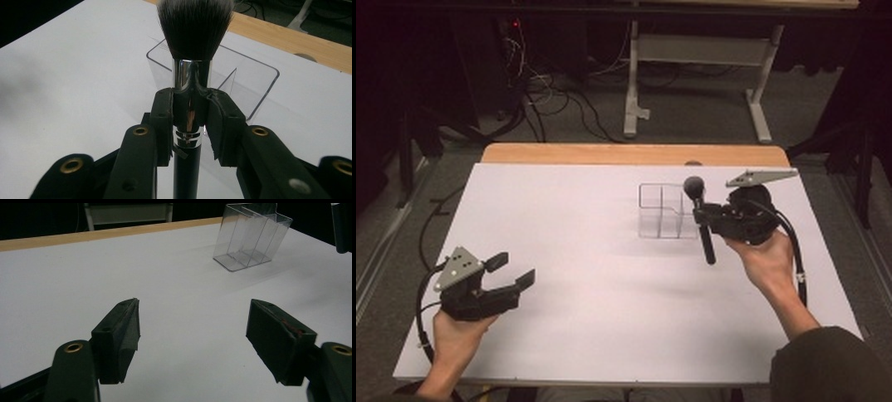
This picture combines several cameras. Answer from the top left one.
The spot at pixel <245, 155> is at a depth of seven centimetres.
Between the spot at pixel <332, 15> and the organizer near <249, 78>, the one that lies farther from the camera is the spot at pixel <332, 15>.
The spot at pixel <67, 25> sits forty-four centimetres from the camera.
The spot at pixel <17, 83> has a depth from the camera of thirty-four centimetres.
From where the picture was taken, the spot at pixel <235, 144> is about eight centimetres away.
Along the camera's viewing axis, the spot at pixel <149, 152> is six centimetres out.
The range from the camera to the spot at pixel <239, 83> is twenty-two centimetres.
